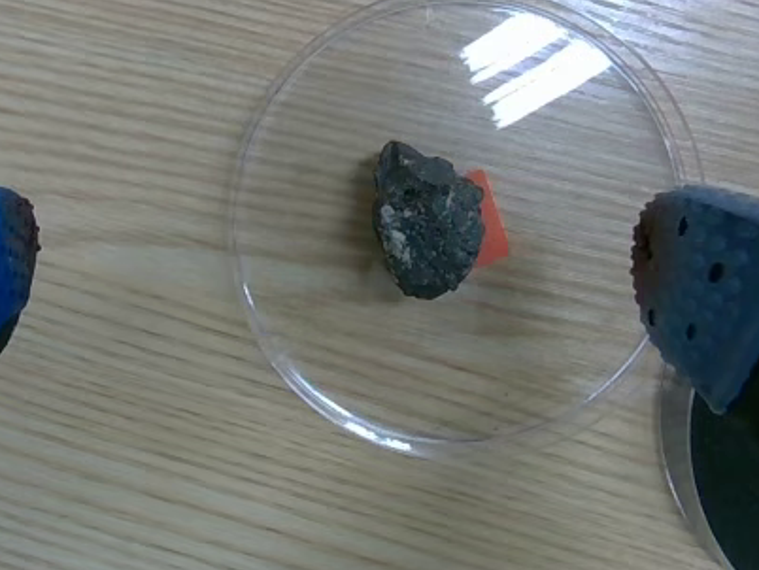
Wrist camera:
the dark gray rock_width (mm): 20
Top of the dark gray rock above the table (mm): 23
